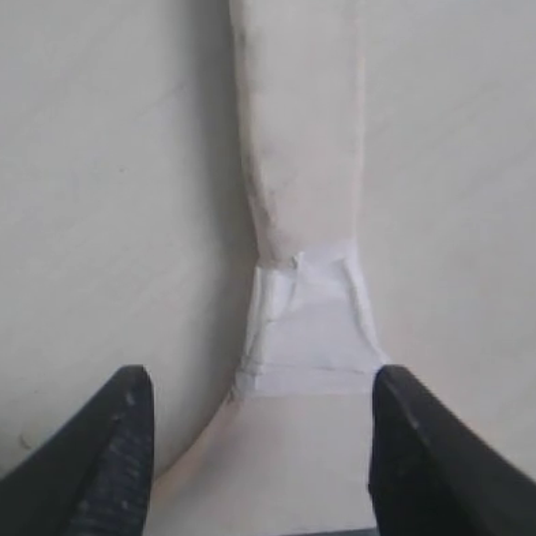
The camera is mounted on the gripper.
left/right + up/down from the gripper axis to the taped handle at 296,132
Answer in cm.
0.6 cm to the right, then 4.5 cm up

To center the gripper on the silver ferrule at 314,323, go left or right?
right

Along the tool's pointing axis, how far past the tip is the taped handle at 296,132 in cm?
3.2 cm

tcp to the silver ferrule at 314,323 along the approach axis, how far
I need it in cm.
2.7 cm

